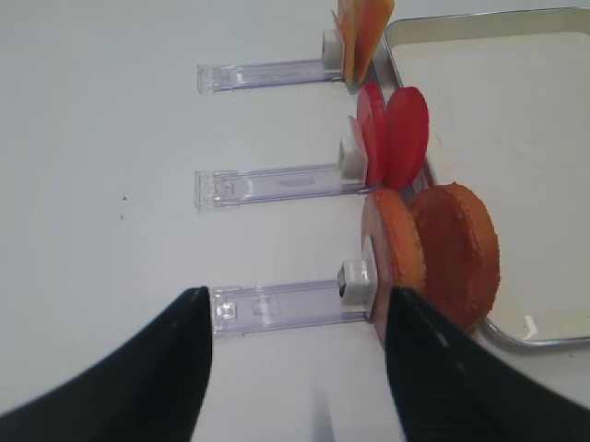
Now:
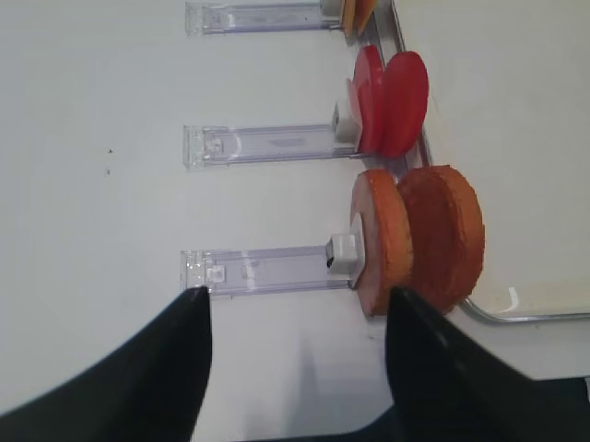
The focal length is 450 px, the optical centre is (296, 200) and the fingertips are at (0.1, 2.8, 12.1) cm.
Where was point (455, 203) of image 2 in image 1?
[464, 213]
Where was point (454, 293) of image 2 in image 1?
[473, 307]
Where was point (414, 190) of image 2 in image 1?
[422, 210]
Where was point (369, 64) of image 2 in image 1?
[369, 99]
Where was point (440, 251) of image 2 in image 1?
[454, 266]
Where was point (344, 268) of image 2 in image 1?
[357, 296]
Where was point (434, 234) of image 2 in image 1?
[447, 250]
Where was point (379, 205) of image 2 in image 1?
[386, 218]
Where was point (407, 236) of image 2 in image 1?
[418, 246]
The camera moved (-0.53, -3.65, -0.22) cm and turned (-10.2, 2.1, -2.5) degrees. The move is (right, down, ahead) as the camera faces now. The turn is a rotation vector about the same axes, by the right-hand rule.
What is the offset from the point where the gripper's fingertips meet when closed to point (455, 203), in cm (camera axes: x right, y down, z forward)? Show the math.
Same point in image 1: (464, 213)
Lens distortion: small
Without the rotation = (464, 213) rotated by (10.2, -2.1, 2.5) degrees = (448, 140)
Disparity in y = 140 - 203 = -63 px
Pixels from centre = 140 - 200 = -60 px
Depth = (focal length · move down - pixels from centre · move ahead) / disparity = (450 · (-3.65) - (-60) · (-0.22)) / (-63) = (-1642.5 - 13.2) / (-63) = -1655.7 / (-63) = 26.3 cm
Right of the camera = (x - centre x) · depth / focal length = (455 - 296) · 26.3 / 450 = 9.3 cm
Down from the camera = (y - centre y) · depth / focal length = (203 - 200) · 26.3 / 450 = 0.2 cm
Offset = (right, down, depth) - fingertips = (9.3, 0.2, 26.3) - (0.1, 2.8, 12.1) = (9.2, -2.6, 14.2) cm
Between the fingers? no
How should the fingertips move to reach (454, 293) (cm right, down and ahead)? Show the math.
Same point in image 1: (473, 307)
Lens distortion: small
Without the rotation = (473, 307) rotated by (10.2, -2.1, 2.5) degrees = (447, 231)
Disparity in y = 231 - 293 = -62 px
Pixels from centre = 231 - 200 = 31 px
Depth = (focal length · move down - pixels from centre · move ahead) / disparity = (450 · (-3.65) - 31 · (-0.22)) / (-62) = (-1642.5 - (-6.82)) / (-62) = -1635.68 / (-62) = 26.4 cm
Right of the camera = (x - centre x) · depth / focal length = (454 - 296) · 26.4 / 450 = 9.3 cm
Down from the camera = (y - centre y) · depth / focal length = (293 - 200) · 26.4 / 450 = 5.5 cm
Offset = (right, down, depth) - fingertips = (9.3, 5.5, 26.4) - (0.1, 2.8, 12.1) = (9.2, 2.7, 14.3) cm
Between the fingers? no
